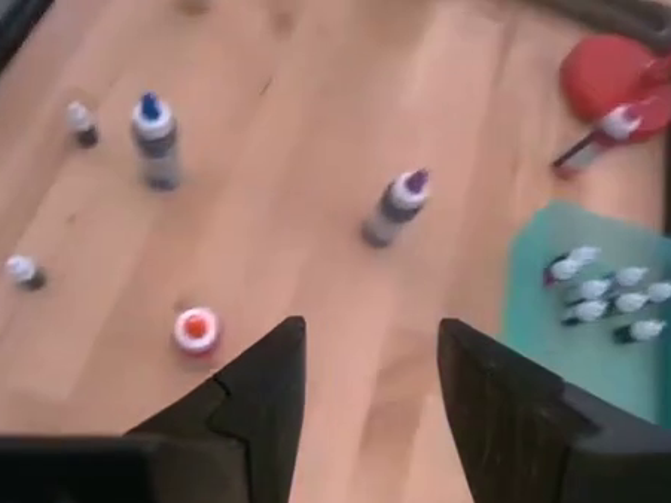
the bottle at (x=403, y=200) left/right from fingers: Right by 5.1 centimeters
the bottle at (x=403, y=200) depth along approach from the jaw tips: 28.8 centimeters
